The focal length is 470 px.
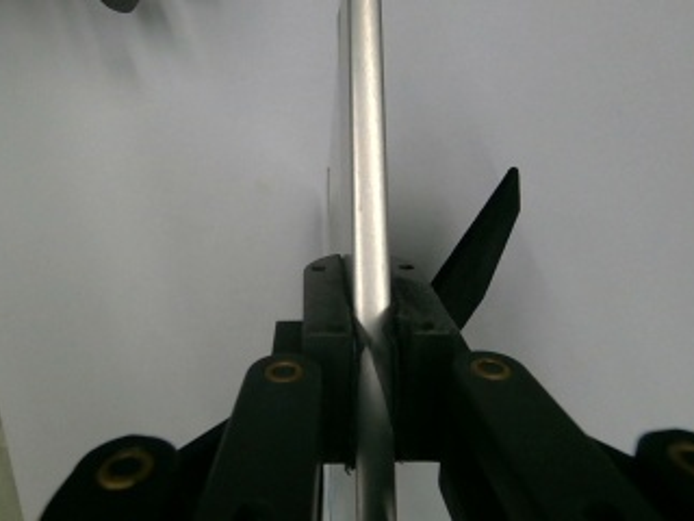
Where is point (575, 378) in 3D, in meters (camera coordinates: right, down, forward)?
(0.119, 0.062, 0.252)

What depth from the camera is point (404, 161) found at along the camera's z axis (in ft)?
0.86

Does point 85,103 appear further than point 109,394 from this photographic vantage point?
Yes

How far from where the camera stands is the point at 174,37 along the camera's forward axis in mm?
263

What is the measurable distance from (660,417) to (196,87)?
11.99 inches

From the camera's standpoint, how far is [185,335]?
23.9 centimetres

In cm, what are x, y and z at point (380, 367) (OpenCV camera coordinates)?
(0.6, 1.9, 8.2)

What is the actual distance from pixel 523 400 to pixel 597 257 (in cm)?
22.8

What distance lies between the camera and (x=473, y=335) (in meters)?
0.25

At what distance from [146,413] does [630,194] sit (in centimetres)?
28.6

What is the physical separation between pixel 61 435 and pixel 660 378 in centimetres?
31.0

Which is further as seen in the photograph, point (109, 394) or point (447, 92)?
point (447, 92)

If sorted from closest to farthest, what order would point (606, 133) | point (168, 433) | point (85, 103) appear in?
point (168, 433) < point (85, 103) < point (606, 133)

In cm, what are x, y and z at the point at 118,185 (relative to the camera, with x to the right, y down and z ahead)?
(-12.5, -4.1, 24.8)

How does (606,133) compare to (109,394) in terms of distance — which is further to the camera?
(606,133)

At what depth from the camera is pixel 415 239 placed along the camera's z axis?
25.6 centimetres

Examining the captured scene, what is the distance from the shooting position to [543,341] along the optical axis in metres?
0.25

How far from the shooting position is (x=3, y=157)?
244 millimetres

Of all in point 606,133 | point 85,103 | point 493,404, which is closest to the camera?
point 493,404

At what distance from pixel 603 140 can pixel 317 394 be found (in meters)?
0.27

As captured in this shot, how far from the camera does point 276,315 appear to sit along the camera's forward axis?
0.801 feet

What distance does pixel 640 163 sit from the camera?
275 millimetres

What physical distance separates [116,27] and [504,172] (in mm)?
235
